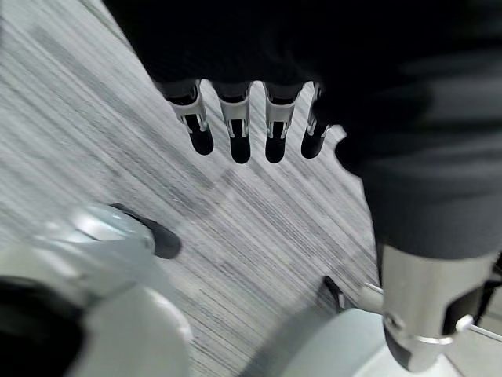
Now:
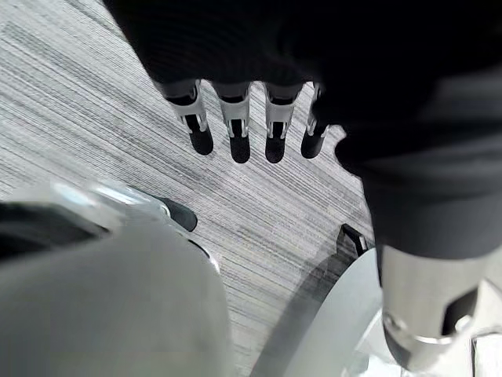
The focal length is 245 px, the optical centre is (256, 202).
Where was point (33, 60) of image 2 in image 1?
[54, 66]
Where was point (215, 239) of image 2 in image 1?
[195, 269]
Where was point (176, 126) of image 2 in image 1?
[178, 151]
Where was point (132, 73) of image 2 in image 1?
[150, 96]
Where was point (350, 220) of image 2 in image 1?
[333, 273]
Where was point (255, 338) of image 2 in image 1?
out of view
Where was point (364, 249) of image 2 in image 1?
[342, 308]
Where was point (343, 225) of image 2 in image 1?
[325, 278]
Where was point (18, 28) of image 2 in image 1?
[47, 34]
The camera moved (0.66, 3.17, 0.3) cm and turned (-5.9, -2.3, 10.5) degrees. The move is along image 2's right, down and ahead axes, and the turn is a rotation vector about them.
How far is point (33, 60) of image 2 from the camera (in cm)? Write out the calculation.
Same point in image 1: (54, 66)
Lens distortion: small
Corrected for the turn = (54, 66) rotated by (5.9, 2.3, -10.5) degrees = (36, 77)
Disparity in y = 77 - 60 = 17 px
Pixels from centre = 77 - 202 = -125 px
Depth = (focal length * move down - pixels from centre * move ahead) / disparity = (245 * 3.17 - (-125) * 0.3) / 17 = (776.65 - (-37.5)) / 17 = 814.15 / 17 = 47.9 cm
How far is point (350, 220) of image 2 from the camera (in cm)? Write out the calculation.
Same point in image 1: (333, 273)
Lens distortion: small
Corrected for the turn = (333, 273) rotated by (5.9, 2.3, -10.5) degrees = (351, 231)
Disparity in y = 231 - 220 = 11 px
Pixels from centre = 231 - 202 = 29 px
Depth = (focal length * move down - pixels from centre * move ahead) / disparity = (245 * 3.17 - 29 * 0.3) / 11 = (776.65 - 8.7) / 11 = 767.95 / 11 = 69.8 cm
